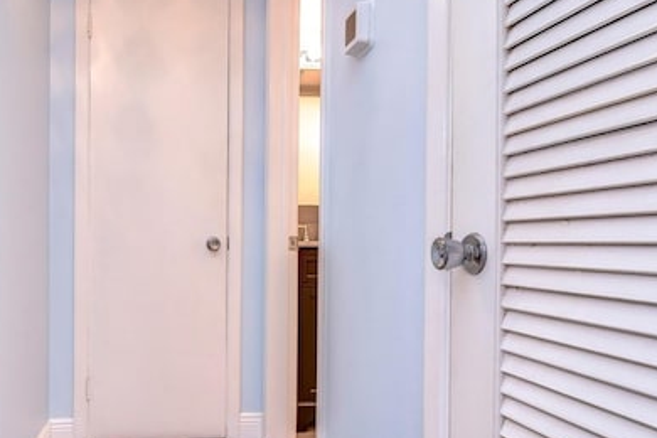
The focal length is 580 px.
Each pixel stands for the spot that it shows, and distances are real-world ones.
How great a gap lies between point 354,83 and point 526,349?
924mm

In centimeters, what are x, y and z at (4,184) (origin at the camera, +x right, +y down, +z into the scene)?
(-103, -11, 171)

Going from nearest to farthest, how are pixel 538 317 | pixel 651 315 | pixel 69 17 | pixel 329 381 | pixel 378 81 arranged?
pixel 651 315 < pixel 538 317 < pixel 378 81 < pixel 329 381 < pixel 69 17

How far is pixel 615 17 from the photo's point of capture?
0.69 m

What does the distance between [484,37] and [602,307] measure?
1.51ft

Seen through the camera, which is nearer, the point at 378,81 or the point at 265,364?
the point at 378,81

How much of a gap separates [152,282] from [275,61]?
46.3 inches

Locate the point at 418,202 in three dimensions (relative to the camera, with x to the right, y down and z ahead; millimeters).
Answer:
(174, -31, 1187)

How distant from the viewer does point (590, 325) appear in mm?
732

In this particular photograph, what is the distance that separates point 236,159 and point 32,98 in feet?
3.12

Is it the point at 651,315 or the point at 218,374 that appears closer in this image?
the point at 651,315

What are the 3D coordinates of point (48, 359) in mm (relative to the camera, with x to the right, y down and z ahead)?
(-1278, 644, 2470)

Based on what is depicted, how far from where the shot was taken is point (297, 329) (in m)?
2.78

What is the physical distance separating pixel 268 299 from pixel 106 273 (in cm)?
77

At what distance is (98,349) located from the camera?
257cm

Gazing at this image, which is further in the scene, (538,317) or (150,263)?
(150,263)

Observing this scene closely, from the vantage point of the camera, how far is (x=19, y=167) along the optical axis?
1.93 m

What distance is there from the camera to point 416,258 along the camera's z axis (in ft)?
3.93

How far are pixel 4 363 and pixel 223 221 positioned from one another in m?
1.24

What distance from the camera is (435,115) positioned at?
1100 mm

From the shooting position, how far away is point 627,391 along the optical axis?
0.68 m

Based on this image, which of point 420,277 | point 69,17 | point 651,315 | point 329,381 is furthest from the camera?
point 69,17

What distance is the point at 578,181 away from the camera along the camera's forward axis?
75cm
